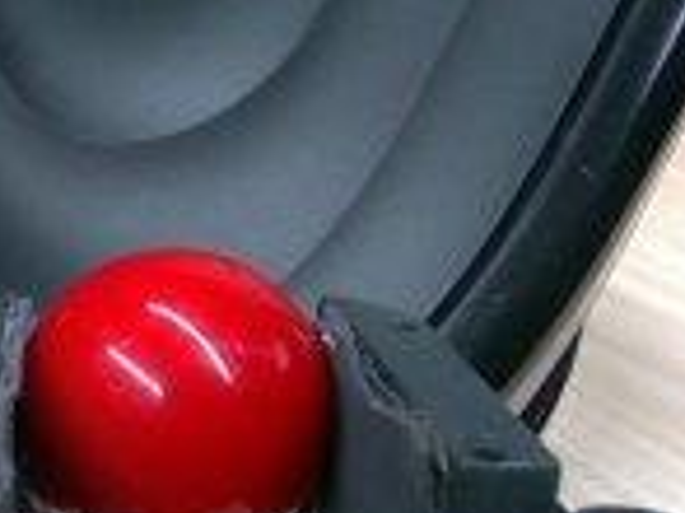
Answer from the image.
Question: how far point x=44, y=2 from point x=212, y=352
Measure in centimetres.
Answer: 11.0 cm

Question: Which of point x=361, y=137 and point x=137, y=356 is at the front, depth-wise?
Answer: point x=137, y=356

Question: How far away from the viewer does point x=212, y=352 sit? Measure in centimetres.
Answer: 9.0 cm

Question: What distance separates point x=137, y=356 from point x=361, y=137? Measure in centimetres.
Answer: 7.7 cm

